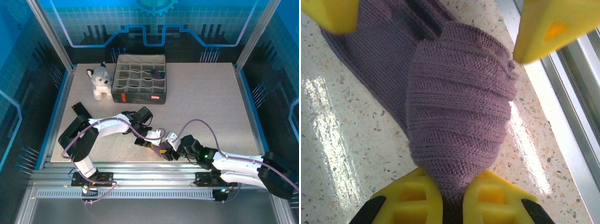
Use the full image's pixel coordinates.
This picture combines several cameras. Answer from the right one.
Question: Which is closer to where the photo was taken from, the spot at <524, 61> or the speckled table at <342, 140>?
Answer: The spot at <524, 61>, by the look of it.

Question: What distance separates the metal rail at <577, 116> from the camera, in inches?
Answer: 5.7 inches, roughly.

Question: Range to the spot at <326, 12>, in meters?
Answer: Roughly 0.058 meters from the viewpoint.

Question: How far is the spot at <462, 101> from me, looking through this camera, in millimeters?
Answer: Its depth is about 68 millimeters.

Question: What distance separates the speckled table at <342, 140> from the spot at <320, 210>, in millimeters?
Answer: Around 47 millimeters.

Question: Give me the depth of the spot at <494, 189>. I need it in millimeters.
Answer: Maybe 68 millimeters.

